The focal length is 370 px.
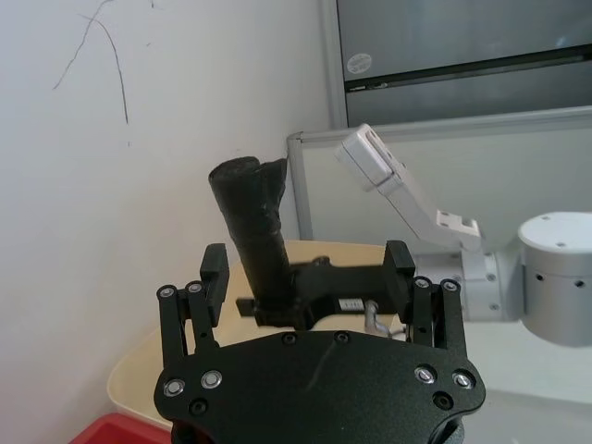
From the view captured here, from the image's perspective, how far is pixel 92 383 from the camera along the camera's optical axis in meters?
0.39

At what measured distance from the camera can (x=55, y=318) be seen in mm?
357

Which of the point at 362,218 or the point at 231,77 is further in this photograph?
the point at 362,218

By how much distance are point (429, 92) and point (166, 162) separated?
58.8cm

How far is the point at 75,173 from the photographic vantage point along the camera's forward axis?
13.93 inches

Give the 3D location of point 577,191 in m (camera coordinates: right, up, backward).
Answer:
(0.456, 0.051, -0.581)

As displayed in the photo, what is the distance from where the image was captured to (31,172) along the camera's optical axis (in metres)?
0.32

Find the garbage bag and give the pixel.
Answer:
(258, 240)

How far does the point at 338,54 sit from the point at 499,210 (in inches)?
18.67

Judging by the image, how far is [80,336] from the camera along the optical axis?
0.38 meters

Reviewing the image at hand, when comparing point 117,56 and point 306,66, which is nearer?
point 117,56

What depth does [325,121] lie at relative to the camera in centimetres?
86.1

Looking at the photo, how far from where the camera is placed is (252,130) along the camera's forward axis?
60.9 centimetres

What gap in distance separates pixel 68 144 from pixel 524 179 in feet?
2.13

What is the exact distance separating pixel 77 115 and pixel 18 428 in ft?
0.96

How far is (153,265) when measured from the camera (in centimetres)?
46.2

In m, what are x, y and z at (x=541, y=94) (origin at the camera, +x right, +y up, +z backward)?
(0.484, 0.253, -0.707)
